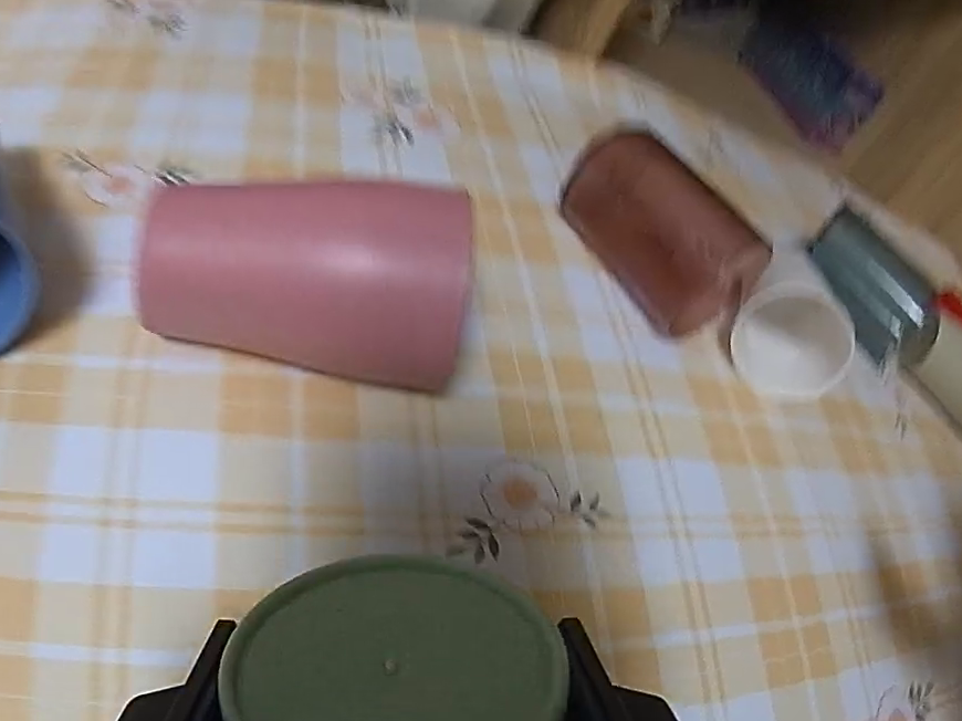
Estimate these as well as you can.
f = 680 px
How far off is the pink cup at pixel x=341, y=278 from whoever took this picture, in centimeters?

20.0 centimeters

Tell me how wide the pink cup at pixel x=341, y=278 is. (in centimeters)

6.1 centimeters

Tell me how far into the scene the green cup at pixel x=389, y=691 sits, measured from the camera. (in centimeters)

9.2 centimeters

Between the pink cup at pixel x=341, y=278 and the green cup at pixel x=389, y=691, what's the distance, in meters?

0.140 meters

